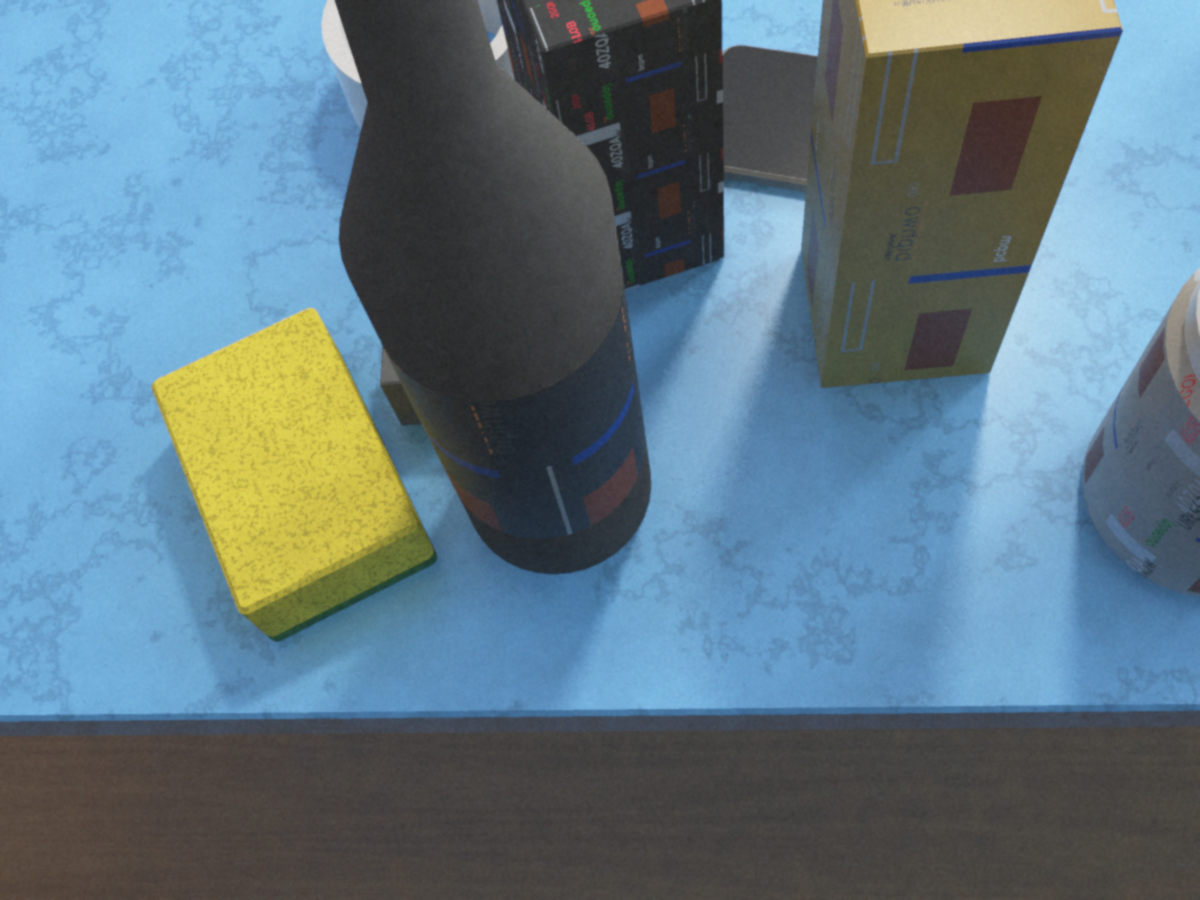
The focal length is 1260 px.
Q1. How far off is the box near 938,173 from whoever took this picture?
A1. ~0.394m

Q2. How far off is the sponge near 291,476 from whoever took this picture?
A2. ~0.484m

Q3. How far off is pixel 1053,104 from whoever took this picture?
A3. ~0.367m

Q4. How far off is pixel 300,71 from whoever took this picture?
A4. ~0.622m

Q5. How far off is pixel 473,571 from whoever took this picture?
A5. ~0.502m

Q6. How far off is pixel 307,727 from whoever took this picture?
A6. ~0.499m

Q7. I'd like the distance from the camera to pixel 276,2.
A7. ~0.643m

